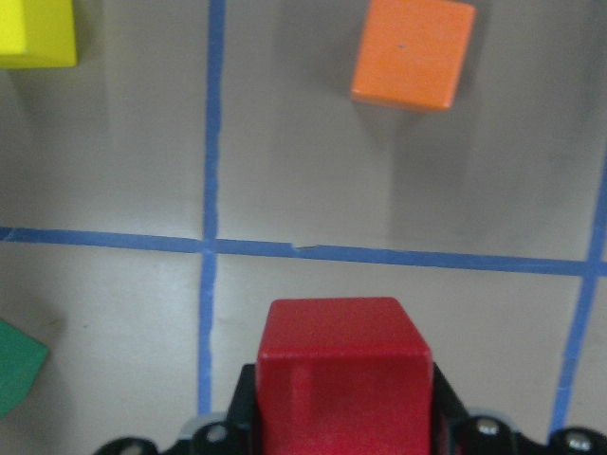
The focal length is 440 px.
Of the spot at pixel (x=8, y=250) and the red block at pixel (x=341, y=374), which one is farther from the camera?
spot at pixel (x=8, y=250)
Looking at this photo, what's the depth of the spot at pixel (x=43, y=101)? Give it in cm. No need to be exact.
28
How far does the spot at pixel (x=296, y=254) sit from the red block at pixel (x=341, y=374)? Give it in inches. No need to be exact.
7
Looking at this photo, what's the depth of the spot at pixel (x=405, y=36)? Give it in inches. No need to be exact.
8
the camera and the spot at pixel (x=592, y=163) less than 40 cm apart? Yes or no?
yes
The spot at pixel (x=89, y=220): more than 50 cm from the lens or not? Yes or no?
no
